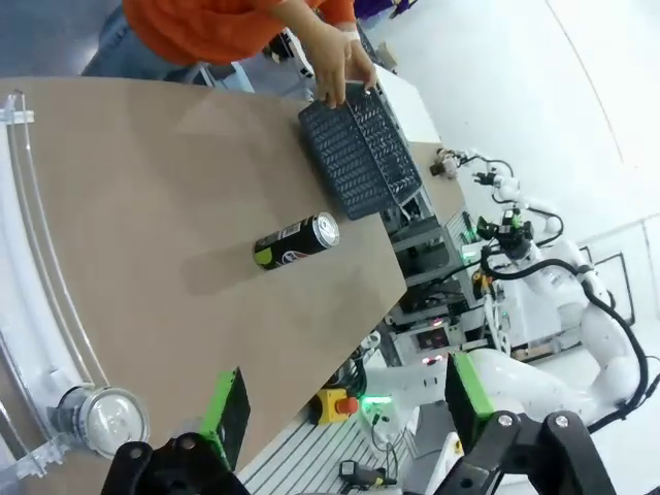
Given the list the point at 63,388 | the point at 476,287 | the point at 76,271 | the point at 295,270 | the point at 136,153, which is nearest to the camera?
the point at 63,388

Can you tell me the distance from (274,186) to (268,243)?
16.1 cm

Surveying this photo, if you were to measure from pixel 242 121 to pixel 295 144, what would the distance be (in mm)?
163

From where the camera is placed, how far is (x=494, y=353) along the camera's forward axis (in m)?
0.805

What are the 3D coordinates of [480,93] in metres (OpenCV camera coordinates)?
(1.536, -1.860, 3.518)

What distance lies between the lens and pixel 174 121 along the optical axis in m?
0.529

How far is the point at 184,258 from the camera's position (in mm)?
486

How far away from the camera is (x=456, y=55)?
137.93 inches

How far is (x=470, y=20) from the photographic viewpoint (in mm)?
3290

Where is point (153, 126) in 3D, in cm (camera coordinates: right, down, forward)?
(-27.7, -21.1, 48.9)

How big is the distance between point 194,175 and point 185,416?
0.353 metres

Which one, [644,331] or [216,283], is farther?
[644,331]

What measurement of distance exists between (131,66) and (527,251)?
1033 millimetres

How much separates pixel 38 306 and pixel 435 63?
430.3cm

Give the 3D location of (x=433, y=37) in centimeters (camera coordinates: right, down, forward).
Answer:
(108.4, -256.8, 355.3)

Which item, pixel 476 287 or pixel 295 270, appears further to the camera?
pixel 476 287

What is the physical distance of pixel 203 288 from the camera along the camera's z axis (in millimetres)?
503

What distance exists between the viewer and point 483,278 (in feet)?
9.033

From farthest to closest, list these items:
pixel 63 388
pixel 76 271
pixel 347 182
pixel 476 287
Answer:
pixel 476 287 → pixel 347 182 → pixel 76 271 → pixel 63 388

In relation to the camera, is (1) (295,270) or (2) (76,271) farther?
(1) (295,270)

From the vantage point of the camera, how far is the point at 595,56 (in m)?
2.755

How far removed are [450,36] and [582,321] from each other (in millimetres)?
3833

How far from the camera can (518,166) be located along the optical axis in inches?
139.84
